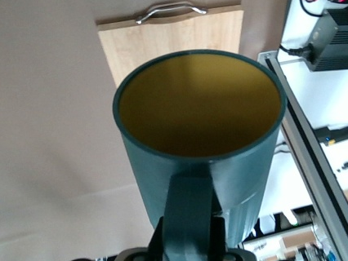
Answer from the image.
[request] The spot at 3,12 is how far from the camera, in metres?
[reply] ~0.474 m
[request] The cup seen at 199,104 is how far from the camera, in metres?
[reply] ~0.198 m
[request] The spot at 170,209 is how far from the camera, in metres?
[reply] ~0.124 m
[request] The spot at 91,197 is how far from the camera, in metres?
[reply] ~1.041 m
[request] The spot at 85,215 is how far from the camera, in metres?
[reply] ~1.144 m
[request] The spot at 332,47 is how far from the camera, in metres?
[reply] ~0.583 m
